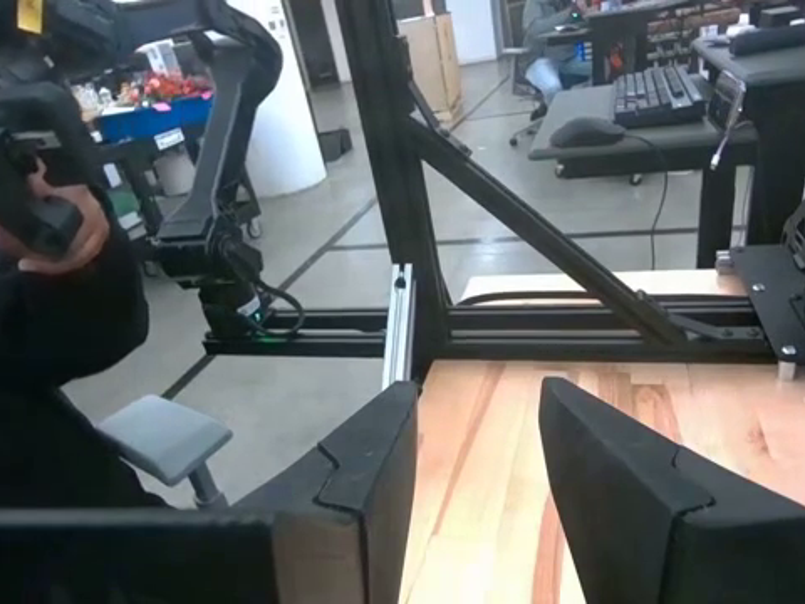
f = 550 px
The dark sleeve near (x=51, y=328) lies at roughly 43 cm from the camera.
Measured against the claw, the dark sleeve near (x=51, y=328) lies left.
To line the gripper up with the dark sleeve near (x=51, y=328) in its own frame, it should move 31 cm to the left and 11 cm down.
